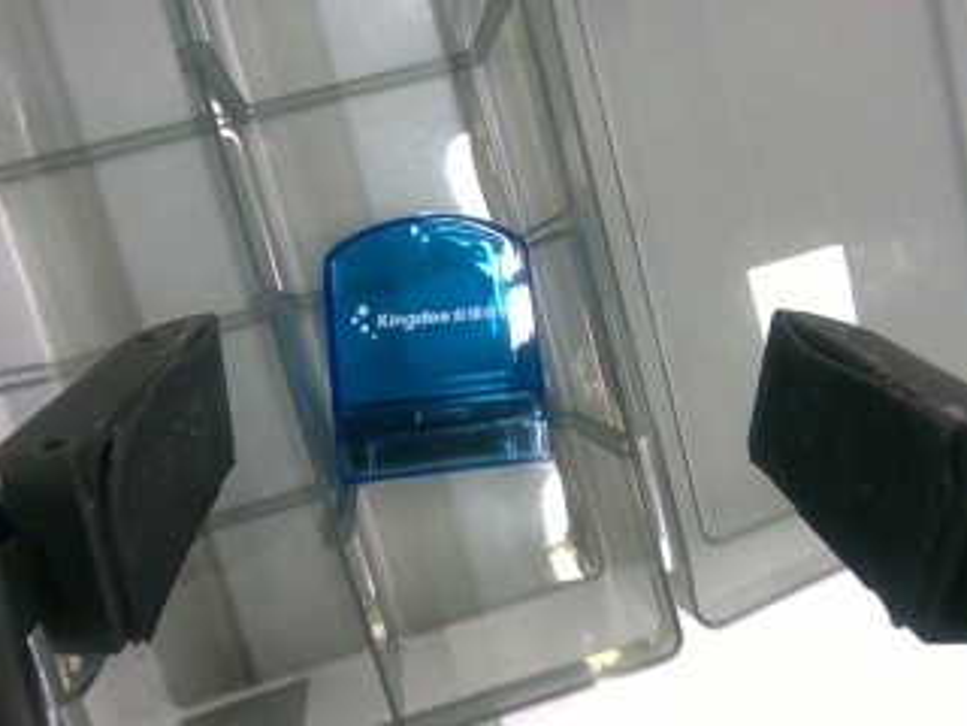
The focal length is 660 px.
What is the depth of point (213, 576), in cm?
17.0
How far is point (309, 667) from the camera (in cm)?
17.4
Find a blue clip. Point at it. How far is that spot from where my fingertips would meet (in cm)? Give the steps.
Where the fingertips would meet: at (495, 401), depth ≈ 11.2 cm
Blue clip: at (436, 349), depth ≈ 14.9 cm
Ahead = object depth − fingertip depth = 14.9 − 11.2 = 3.7 cm
Right of the fingertips ≈ -1.0 cm
Down from the fingertips ≈ -0.9 cm
Straight-line distance = √(ahead² + right² + down²) = √(3.7² + (-1.0)² + (-0.9)²) = 3.9 cm
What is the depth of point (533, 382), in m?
0.153
